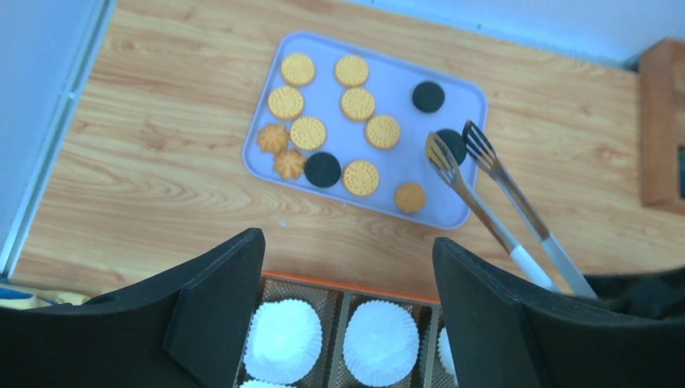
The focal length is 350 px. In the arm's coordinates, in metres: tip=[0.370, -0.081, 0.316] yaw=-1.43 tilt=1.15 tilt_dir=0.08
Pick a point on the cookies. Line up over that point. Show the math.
Cookies: at (308, 132)
Where the gripper would land: (316, 276)
Offset right in the image ≈ -0.020 m
Offset up in the image ≈ 0.183 m
Image right, in the arm's axes = (cos(yaw), sin(yaw)) = (cos(-1.43), sin(-1.43)) = (0.140, -0.990)
Image up, in the arm's axes = (-sin(yaw), cos(yaw)) = (0.990, 0.140)
Move = offset right × image right + offset up × image up = -0.020 × (0.140, -0.990) + 0.183 × (0.990, 0.140) = (0.178, 0.045) m
Target = tip + move = (0.370, -0.081) + (0.178, 0.045) = (0.548, -0.036) m
Distance to move = √(0.178² + 0.045²) = 0.184 m
Lined up before moving (within 0.02 m)? 0.184 ≥ 0.02, so no
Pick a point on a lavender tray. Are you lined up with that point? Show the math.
Lavender tray: at (396, 77)
Where the gripper would land: (316, 276)
Offset right in the image ≈ 0.100 m
Offset up in the image ≈ 0.283 m
Image right, in the arm's axes = (cos(yaw), sin(yaw)) = (cos(-1.43), sin(-1.43)) = (0.140, -0.990)
Image up, in the arm's axes = (-sin(yaw), cos(yaw)) = (0.990, 0.140)
Move = offset right × image right + offset up × image up = 0.100 × (0.140, -0.990) + 0.283 × (0.990, 0.140) = (0.294, -0.059) m
Target = tip + move = (0.370, -0.081) + (0.294, -0.059) = (0.664, -0.140) m
Distance to move = √(0.294² + (-0.059)²) = 0.300 m
Lined up (within 0.02 m)? 0.300 ≥ 0.02, so no
